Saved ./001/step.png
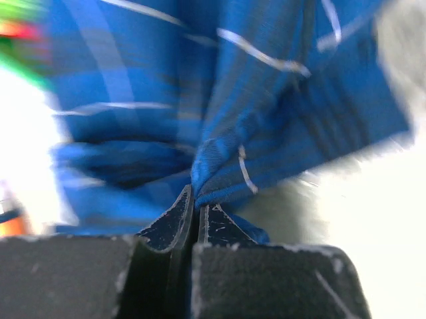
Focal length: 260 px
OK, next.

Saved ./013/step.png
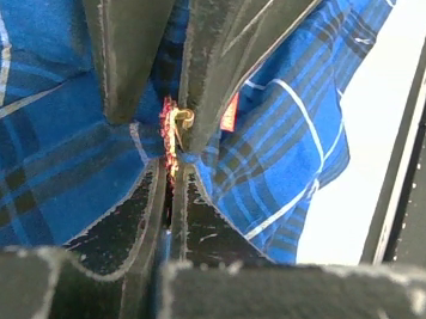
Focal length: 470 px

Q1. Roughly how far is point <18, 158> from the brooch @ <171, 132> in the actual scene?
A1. ~8.1 cm

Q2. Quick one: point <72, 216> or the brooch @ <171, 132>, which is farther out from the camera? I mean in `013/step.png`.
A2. Point <72, 216>.

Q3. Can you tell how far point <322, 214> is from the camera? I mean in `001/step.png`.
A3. I'd estimate 24.0 cm.

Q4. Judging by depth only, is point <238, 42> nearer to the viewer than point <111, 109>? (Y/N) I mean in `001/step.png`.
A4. Y

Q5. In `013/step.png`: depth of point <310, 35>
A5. Maybe 28.0 cm.

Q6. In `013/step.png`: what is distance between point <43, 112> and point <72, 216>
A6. Roughly 4.8 cm.

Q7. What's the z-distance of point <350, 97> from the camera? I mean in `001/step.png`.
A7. About 19.4 cm.

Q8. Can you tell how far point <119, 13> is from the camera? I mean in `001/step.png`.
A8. Close to 18.7 cm.

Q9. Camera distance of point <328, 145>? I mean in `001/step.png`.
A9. It's about 20.0 cm away.

